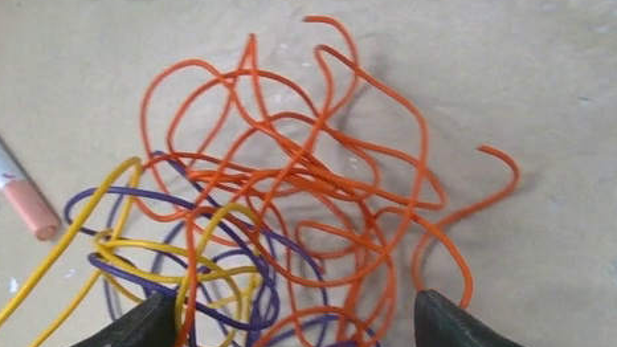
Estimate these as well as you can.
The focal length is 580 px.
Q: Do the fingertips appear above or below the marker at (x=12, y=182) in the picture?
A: Below.
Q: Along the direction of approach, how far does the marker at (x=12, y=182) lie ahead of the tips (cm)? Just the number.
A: 10.6
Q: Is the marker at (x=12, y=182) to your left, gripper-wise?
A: Yes.
